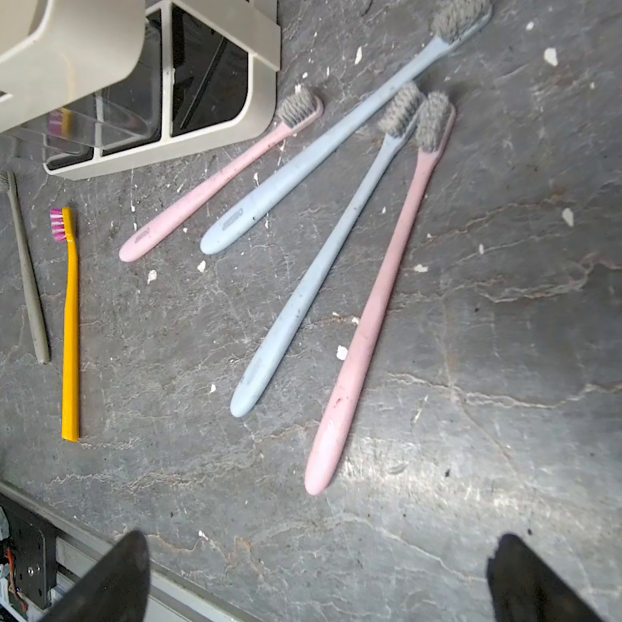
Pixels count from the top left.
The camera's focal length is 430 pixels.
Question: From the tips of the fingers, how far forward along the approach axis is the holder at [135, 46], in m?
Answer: About 0.128m.

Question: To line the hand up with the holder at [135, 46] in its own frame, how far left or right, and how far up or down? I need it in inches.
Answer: Move the gripper 3.0in left and 3.9in up.

